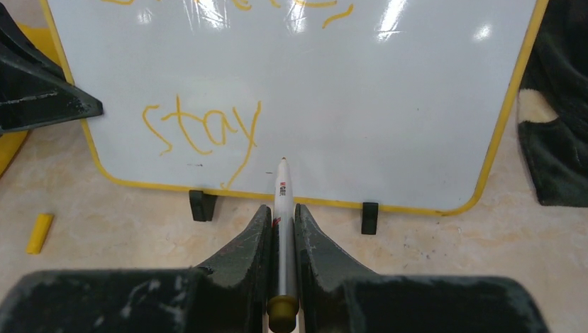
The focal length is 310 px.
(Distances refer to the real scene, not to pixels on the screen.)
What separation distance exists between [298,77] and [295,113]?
0.028 m

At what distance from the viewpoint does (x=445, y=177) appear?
24.5 centimetres

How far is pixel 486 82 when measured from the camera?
20.9 centimetres

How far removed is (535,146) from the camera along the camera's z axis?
11.68 inches

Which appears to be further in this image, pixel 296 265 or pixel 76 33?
pixel 76 33

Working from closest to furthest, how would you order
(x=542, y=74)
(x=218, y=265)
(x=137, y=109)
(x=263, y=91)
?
(x=218, y=265) < (x=263, y=91) < (x=137, y=109) < (x=542, y=74)

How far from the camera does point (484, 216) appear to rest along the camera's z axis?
0.923 ft

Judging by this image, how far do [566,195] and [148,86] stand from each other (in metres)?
0.378

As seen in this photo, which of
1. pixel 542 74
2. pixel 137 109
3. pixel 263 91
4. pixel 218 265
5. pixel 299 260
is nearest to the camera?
pixel 218 265

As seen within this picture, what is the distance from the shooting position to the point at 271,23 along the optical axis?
0.712 ft

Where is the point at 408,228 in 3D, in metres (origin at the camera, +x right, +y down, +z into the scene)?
(0.107, 0.058, 0.285)

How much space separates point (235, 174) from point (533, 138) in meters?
0.294

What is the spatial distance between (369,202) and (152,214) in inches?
8.52

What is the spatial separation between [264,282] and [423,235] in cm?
23.3

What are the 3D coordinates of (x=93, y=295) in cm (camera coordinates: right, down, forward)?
(-2.1, 1.4, 3.2)

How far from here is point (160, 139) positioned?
27.5 cm

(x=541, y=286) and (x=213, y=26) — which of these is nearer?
(x=213, y=26)

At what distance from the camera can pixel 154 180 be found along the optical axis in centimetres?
29.6

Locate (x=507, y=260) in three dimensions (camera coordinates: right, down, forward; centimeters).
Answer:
(18.7, 8.3, 26.5)

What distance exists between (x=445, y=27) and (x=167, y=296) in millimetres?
227

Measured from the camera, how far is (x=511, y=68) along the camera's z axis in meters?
0.202

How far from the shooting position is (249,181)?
28.0cm
